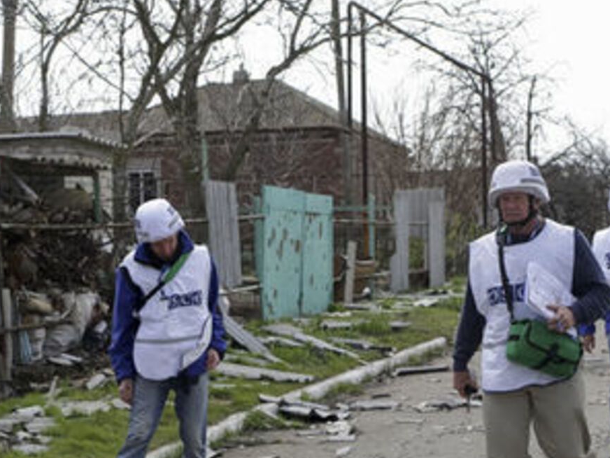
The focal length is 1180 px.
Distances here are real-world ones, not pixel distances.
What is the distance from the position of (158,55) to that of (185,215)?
332 centimetres

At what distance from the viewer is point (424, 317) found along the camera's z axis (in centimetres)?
1974

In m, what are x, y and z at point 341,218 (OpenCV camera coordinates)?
(0.82, -0.23, 26.03)

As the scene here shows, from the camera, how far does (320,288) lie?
20.4 meters

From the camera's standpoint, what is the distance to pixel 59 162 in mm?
14481

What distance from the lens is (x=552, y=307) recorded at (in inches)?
209

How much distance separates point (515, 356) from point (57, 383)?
767 cm

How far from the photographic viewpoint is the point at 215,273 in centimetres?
716

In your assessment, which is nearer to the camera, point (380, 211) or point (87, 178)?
point (87, 178)

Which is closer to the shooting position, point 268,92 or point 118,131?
point 268,92

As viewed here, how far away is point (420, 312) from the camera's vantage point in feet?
67.2

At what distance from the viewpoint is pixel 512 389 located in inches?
211

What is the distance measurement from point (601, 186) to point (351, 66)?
16419 millimetres

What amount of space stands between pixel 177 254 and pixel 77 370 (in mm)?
6346

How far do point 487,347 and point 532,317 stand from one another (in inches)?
11.8

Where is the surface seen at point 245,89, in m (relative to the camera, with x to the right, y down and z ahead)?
(-1.38, -3.24, 27.50)

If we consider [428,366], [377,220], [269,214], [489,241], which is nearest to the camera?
[489,241]

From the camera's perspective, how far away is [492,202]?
18.3ft

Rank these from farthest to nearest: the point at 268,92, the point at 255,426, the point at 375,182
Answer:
the point at 375,182 → the point at 268,92 → the point at 255,426

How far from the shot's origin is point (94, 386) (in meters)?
11.7

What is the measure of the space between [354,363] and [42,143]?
6.45 meters

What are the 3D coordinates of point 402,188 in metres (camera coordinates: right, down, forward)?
(3.27, -1.37, 39.30)

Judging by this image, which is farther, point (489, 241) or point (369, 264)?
point (369, 264)
